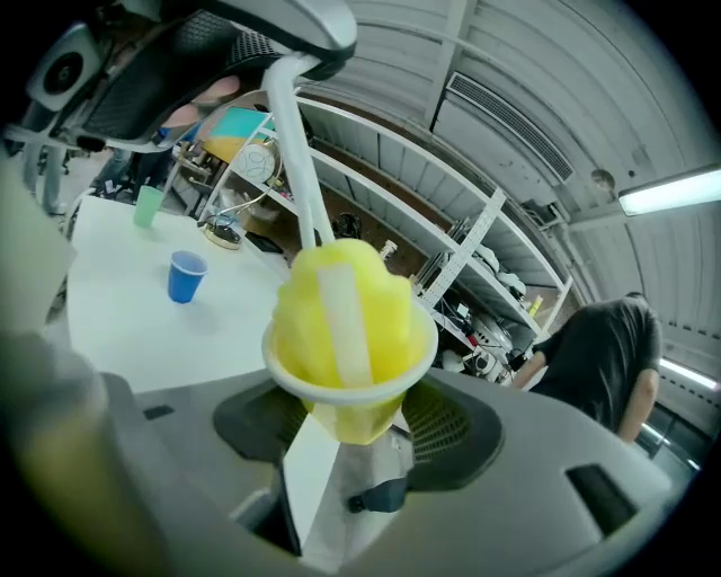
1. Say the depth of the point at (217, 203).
About 1294 mm.
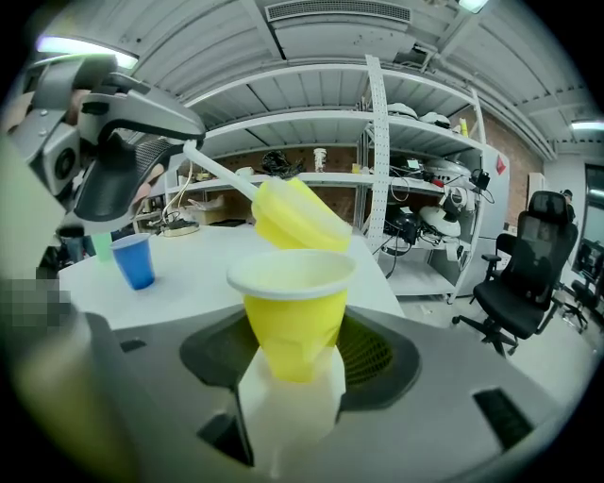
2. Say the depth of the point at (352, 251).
About 339 mm.
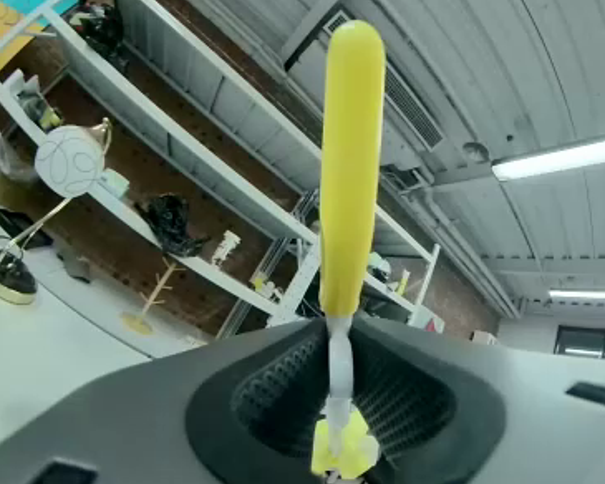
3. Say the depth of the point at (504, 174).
About 1451 mm.
